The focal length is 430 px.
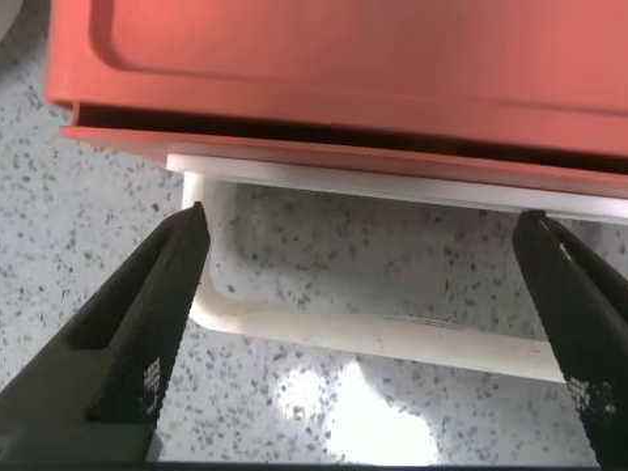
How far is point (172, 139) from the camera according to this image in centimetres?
10.1

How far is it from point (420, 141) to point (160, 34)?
6.6 centimetres

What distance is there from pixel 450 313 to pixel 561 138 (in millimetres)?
95

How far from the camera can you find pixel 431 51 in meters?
0.093

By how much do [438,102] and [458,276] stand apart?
9.3cm

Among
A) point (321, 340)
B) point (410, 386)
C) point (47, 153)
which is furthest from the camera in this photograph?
point (47, 153)

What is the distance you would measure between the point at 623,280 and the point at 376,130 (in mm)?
62

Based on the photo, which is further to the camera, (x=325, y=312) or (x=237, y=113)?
(x=325, y=312)

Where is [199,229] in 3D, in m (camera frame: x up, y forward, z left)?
(0.002, 0.119, 0.032)

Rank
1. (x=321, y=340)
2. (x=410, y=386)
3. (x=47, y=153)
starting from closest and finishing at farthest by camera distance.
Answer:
(x=321, y=340)
(x=410, y=386)
(x=47, y=153)

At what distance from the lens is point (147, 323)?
8.3 cm

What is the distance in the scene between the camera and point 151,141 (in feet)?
0.353

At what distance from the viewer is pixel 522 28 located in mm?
91

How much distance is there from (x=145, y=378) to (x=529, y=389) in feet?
0.481

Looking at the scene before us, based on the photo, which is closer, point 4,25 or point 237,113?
point 237,113

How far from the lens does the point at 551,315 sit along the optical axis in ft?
0.334

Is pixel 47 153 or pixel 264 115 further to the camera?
pixel 47 153

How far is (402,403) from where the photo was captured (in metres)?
0.171

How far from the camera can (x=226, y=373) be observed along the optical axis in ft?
0.596

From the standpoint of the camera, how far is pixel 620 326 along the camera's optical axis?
0.255 ft

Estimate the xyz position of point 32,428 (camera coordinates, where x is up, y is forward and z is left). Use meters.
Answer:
(-0.028, 0.062, 0.041)

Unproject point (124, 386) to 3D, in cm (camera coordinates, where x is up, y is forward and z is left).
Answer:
(-2.6, 7.5, 3.3)

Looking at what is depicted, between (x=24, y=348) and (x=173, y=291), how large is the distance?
0.472 ft
